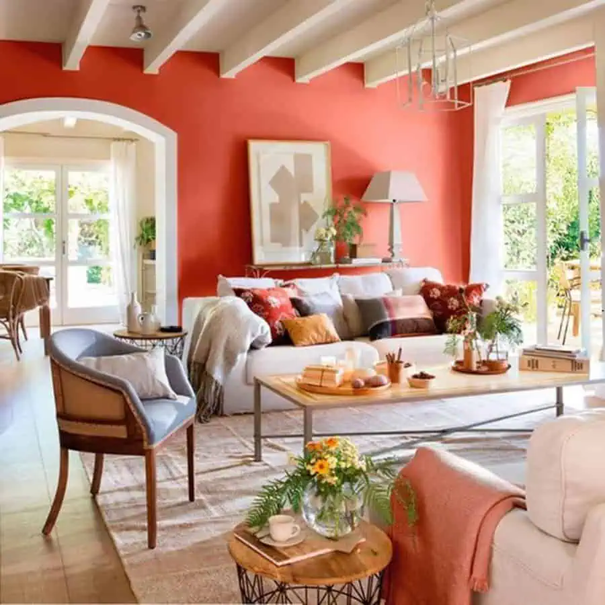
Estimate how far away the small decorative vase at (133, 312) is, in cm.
536.3
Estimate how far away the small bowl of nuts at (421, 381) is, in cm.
381.8
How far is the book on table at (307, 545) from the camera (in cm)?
188.1
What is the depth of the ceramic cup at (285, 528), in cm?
190.1
